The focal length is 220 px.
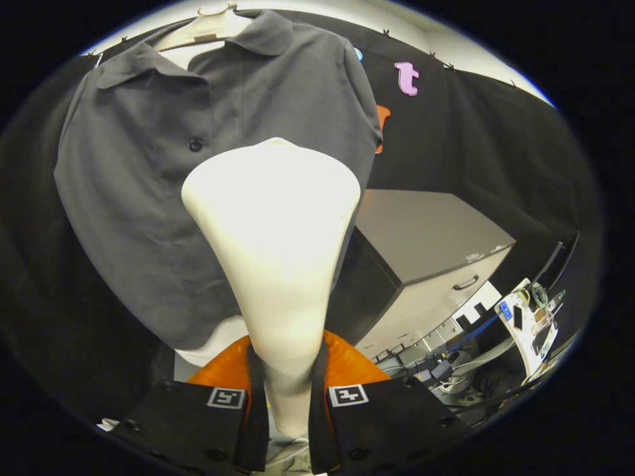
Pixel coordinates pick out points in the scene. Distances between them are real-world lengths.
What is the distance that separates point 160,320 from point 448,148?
1.67 m

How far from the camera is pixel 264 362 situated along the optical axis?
3.92 inches

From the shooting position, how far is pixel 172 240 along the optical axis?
0.25 metres

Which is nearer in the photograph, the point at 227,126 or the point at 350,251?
the point at 227,126

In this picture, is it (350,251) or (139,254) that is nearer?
(139,254)

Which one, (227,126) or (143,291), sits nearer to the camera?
(227,126)

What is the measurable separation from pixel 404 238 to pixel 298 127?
31.6 centimetres

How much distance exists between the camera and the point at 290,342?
10.1cm

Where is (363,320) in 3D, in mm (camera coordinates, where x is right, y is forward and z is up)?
(106, 439, -207)

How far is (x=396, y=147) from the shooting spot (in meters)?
1.08

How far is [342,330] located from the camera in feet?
1.76

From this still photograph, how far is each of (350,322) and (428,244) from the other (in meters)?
0.28

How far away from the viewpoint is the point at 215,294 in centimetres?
31.8

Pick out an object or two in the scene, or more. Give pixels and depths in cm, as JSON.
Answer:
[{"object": "grey drawer cabinet", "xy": [427, 264], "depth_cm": 36.3}]

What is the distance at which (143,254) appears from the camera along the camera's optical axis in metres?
0.24

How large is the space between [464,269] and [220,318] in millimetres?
512

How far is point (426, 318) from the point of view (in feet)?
1.89

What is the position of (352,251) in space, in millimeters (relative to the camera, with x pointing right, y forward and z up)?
(70, 421, -30)
